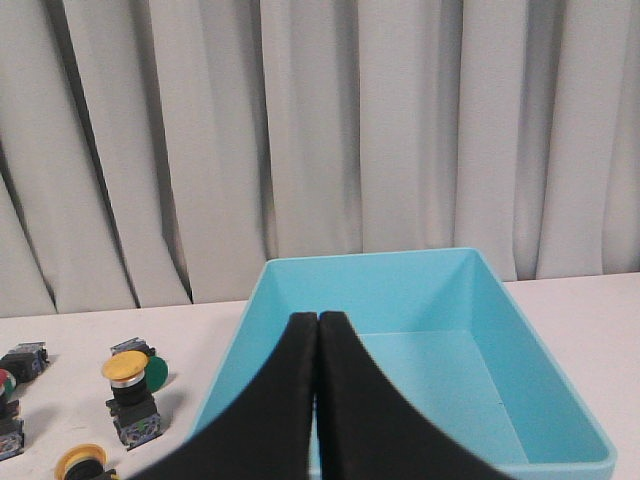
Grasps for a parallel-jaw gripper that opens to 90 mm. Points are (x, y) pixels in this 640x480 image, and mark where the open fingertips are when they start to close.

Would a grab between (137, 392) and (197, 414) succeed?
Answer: No

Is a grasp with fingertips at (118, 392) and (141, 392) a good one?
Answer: No

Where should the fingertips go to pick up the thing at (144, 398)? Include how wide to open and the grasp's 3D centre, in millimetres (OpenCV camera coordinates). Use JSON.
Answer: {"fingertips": [[95, 404], [165, 380]], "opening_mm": 59, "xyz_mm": [-165, 146, 441]}

